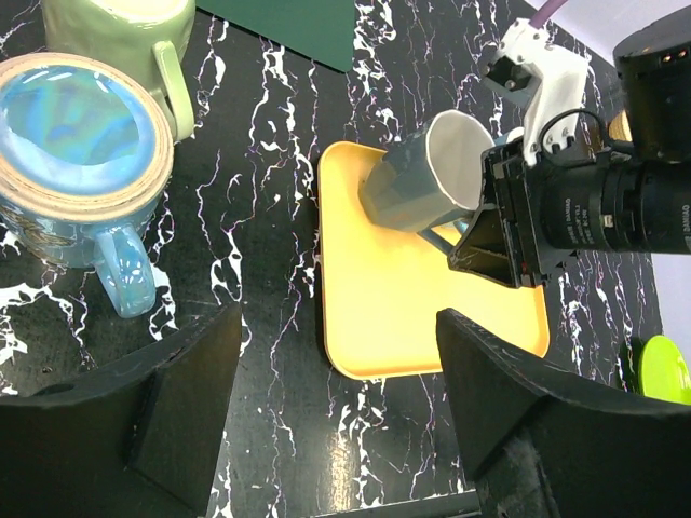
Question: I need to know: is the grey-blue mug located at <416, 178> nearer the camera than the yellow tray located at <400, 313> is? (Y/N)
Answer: Y

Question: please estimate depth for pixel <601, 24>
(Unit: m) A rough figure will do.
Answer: Depth: 0.73 m.

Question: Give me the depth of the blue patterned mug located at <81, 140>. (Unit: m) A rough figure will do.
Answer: Approximately 0.19 m.

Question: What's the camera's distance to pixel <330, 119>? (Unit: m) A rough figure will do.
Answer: Estimated at 0.42 m.

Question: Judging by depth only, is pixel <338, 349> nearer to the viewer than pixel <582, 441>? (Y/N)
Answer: N

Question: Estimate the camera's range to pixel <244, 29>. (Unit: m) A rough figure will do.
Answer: The camera is 0.38 m from pixel <244, 29>.

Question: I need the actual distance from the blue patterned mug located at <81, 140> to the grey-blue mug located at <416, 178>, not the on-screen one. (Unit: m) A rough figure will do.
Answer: approx 0.22 m

